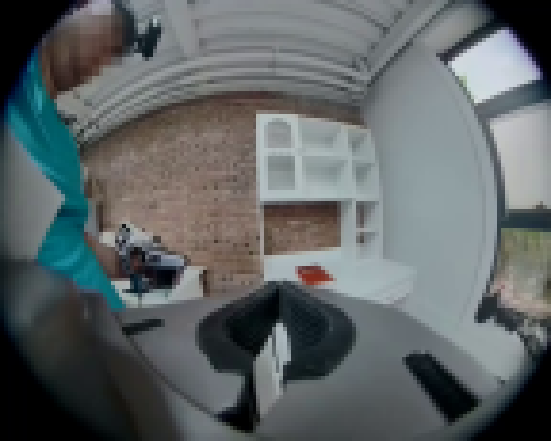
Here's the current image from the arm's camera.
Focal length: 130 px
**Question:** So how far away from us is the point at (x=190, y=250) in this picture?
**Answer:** about 105 cm

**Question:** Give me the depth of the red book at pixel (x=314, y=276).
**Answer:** about 74 cm

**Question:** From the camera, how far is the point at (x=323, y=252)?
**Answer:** about 112 cm

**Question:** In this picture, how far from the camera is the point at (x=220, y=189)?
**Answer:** about 107 cm

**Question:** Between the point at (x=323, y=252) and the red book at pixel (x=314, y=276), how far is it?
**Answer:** about 42 cm

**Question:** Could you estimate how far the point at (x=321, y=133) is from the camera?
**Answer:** about 101 cm

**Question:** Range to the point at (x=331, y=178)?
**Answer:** about 112 cm

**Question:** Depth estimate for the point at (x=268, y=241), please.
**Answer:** about 114 cm

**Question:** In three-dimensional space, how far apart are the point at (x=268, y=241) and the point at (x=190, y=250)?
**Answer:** about 72 cm

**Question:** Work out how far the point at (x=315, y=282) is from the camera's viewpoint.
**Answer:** about 68 cm

